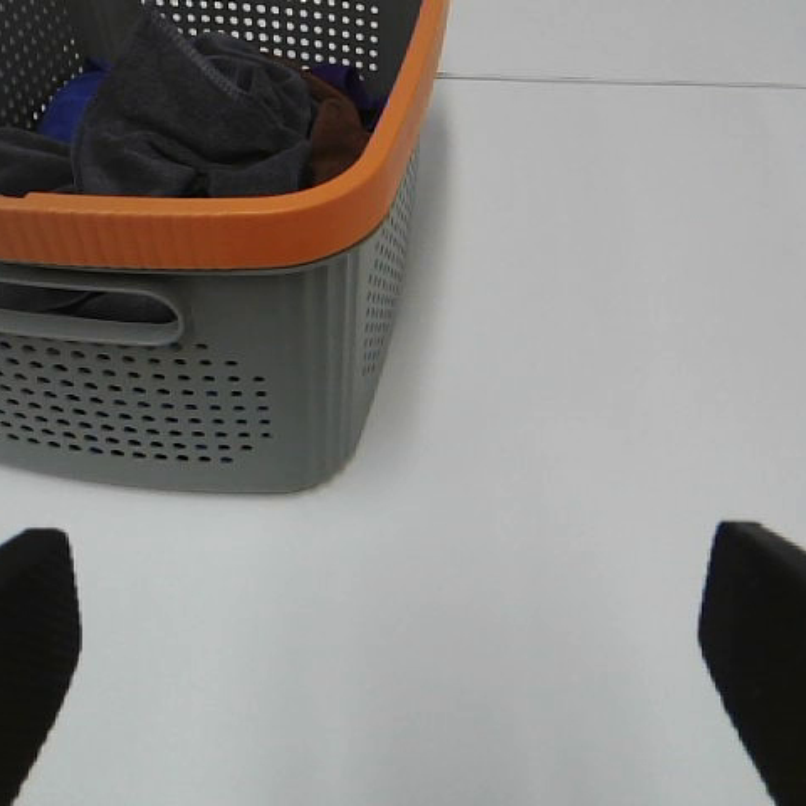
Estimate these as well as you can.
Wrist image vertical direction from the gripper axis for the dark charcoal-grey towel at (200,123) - up
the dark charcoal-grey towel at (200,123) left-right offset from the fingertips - left by 95 mm
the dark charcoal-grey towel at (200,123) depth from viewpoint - 442 mm
